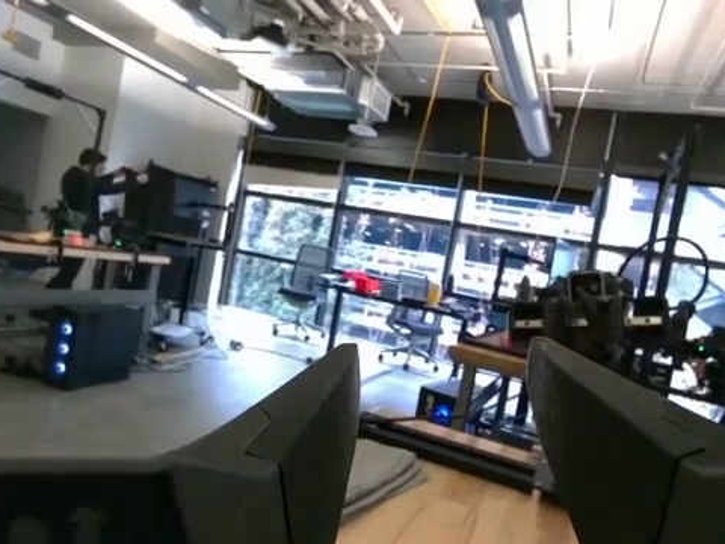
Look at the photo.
Ranking pixel (x=209, y=109) and pixel (x=630, y=159) by depth, the farther comes out as pixel (x=209, y=109).
Between pixel (x=50, y=451) and pixel (x=209, y=109), the distance is 3.82 m.
Taking pixel (x=58, y=227) as the reference, pixel (x=382, y=189) is farther away by 1.86 m.
Comparing how far pixel (x=302, y=61) and pixel (x=50, y=451) are from the camera, the farther is pixel (x=302, y=61).
Seen from the camera, pixel (x=139, y=108) lies at a depth of 4.51 m.
Going straight from pixel (x=58, y=227) to pixel (x=139, y=108) covers 1.54 m.
